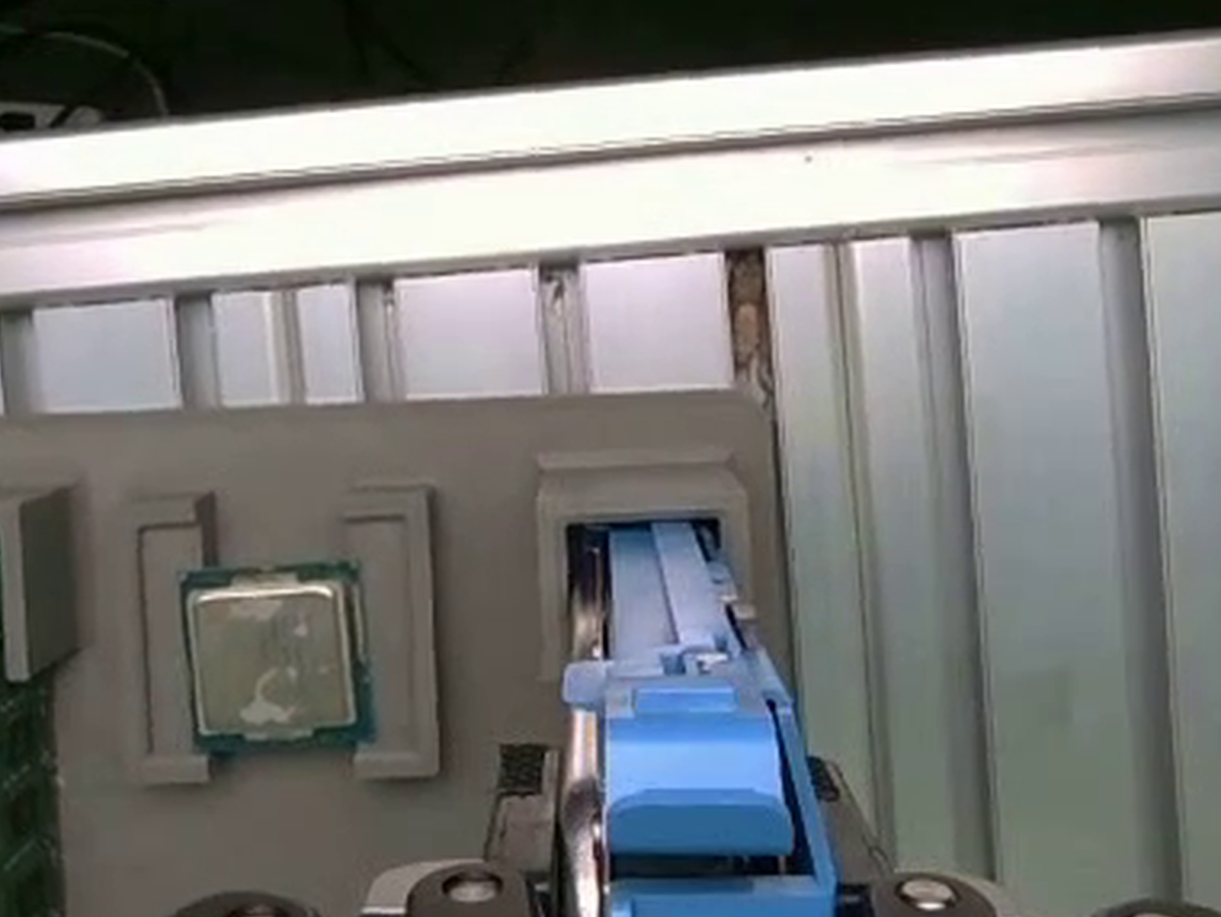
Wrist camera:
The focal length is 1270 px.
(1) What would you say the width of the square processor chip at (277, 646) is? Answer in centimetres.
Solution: 3.5 centimetres
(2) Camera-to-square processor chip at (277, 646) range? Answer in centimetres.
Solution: 25.8 centimetres
